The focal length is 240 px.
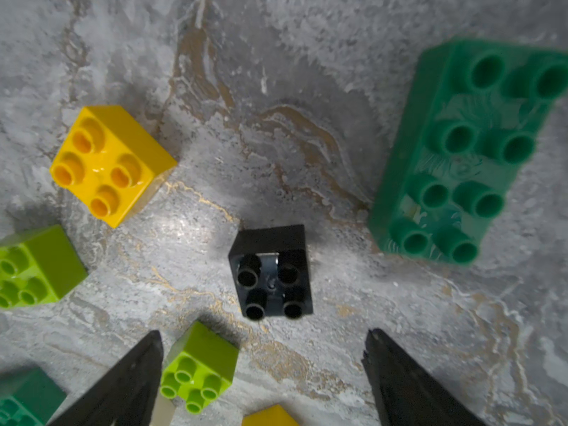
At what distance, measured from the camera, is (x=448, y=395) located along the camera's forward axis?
67 mm

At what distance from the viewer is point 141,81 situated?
0.091 metres

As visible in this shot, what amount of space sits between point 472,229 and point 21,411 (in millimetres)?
277

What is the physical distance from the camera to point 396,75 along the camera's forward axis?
0.087 metres

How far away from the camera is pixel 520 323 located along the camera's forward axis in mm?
124

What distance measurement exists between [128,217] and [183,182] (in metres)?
0.032

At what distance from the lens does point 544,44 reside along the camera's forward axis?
0.085m

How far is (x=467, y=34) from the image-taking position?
0.274 ft

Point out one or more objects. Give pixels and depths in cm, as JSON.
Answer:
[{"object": "lime brick", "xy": [198, 364], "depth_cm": 12.0}, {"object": "black brick", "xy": [271, 272], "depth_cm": 9.6}]

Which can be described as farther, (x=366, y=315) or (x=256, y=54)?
(x=366, y=315)

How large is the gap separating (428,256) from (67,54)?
0.158m

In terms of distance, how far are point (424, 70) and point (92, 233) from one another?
0.160 m

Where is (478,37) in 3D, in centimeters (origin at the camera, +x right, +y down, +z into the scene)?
(6.5, -5.5, 8.4)

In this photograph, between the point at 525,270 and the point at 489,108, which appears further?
the point at 525,270

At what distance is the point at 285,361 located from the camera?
14.3 centimetres

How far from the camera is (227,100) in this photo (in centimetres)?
9.2

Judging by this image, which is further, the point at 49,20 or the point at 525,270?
the point at 525,270

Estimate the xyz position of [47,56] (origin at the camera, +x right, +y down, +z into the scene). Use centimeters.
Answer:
(-9.6, -5.9, 8.8)
